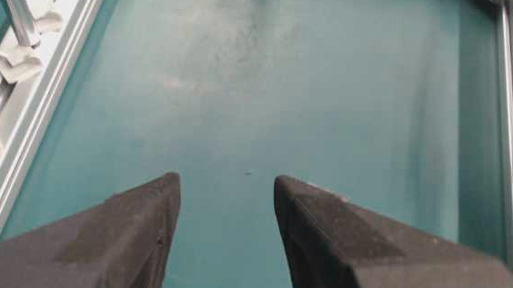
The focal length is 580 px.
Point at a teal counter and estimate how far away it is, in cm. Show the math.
Pixel: (296, 70)
Endpoints: (37, 154), (497, 154)
Size in the image = 497 − 37 = 460 px
Real size ≈ 24.1 cm
Depth = focal length × real size ÷ size in the image = 580 × 24.1 ÷ 460 = 30.4 cm
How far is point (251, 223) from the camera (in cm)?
28.2
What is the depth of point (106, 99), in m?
0.32
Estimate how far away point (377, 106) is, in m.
0.32
